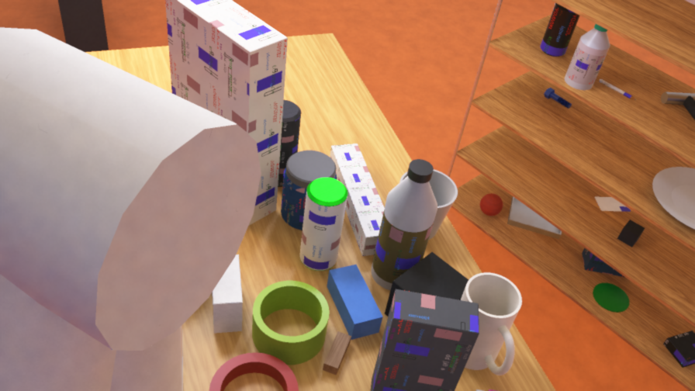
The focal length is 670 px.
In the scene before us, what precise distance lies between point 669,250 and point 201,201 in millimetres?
1692

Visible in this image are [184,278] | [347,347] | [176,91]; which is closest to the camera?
[184,278]

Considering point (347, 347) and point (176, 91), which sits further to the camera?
point (176, 91)

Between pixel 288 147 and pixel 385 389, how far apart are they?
1.295 ft

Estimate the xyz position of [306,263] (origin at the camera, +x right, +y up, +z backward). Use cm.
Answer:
(-5.6, -9.4, -93.1)

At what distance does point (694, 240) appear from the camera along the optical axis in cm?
149.6

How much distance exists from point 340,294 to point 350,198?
176mm

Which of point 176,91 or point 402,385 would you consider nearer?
point 402,385

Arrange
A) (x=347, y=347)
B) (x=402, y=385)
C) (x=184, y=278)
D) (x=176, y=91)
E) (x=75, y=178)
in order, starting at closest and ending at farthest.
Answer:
(x=75, y=178), (x=184, y=278), (x=402, y=385), (x=347, y=347), (x=176, y=91)

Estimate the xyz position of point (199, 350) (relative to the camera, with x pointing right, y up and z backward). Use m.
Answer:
(-0.181, -0.189, -0.824)

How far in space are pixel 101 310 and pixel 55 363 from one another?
0.072m

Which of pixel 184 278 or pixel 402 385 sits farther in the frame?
pixel 402 385

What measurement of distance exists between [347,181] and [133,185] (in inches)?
30.54

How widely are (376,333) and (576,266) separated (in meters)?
1.187

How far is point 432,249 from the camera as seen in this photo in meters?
0.995

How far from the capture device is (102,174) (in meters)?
0.251

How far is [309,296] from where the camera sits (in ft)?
2.809

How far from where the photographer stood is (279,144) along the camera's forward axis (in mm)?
926

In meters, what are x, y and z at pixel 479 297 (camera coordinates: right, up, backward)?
(0.168, -0.129, -0.854)

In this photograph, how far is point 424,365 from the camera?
72.3 cm

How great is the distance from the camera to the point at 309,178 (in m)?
0.927

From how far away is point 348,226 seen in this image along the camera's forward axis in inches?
39.67

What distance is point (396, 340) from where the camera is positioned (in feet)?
2.298
